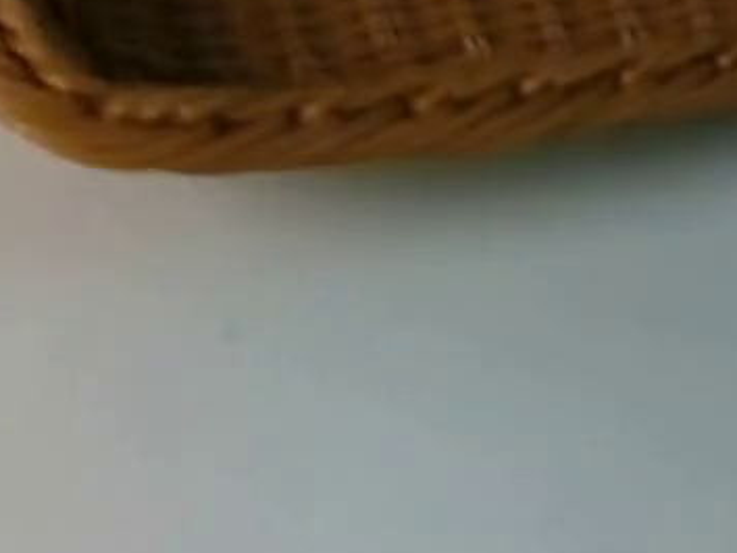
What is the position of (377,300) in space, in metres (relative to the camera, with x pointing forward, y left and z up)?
(0.308, -0.002, -0.006)

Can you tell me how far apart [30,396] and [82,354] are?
0.01 meters

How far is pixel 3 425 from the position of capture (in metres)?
0.27

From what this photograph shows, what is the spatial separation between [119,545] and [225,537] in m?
0.02

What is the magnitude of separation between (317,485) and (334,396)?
2.1cm

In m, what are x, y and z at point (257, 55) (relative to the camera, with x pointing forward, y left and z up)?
(0.311, 0.026, 0.053)

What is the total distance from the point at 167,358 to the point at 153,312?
0.036 ft

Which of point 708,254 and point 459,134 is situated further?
point 708,254

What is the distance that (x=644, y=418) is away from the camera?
12.58 inches

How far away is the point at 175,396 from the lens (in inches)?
11.23

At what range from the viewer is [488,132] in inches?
10.61

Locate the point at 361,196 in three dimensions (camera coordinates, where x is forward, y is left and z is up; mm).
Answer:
(315, 2, 20)

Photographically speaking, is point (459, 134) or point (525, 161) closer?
point (459, 134)

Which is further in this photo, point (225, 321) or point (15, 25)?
point (225, 321)

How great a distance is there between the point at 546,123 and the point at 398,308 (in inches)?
2.45

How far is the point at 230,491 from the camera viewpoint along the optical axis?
282 mm

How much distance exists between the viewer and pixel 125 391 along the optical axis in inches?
11.13

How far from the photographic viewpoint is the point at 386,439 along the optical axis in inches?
11.69

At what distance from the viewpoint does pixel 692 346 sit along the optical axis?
33.0 centimetres

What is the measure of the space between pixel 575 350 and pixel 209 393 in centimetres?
9.3

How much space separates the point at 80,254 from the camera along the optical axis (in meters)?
0.29
